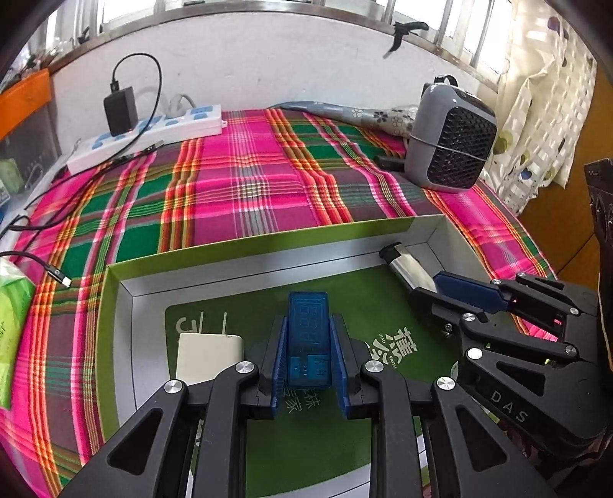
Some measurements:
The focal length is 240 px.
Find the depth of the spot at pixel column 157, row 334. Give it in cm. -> Relative to the camera, the spot at pixel column 157, row 334 sits at a depth of 11.5 centimeters.
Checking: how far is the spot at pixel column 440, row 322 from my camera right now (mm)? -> The distance from the camera to the spot at pixel column 440, row 322 is 113 millimeters.
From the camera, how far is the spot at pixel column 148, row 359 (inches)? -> The distance from the camera to the spot at pixel column 148, row 359 is 4.1 inches.
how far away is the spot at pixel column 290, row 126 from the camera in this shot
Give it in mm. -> Seen from the camera, the spot at pixel column 290, row 126 lies at a depth of 314 millimeters.
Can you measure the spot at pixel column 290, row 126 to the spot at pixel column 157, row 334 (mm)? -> Measured point to point, the spot at pixel column 290, row 126 and the spot at pixel column 157, row 334 are 323 millimeters apart.
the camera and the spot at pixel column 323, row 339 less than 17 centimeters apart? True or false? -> True
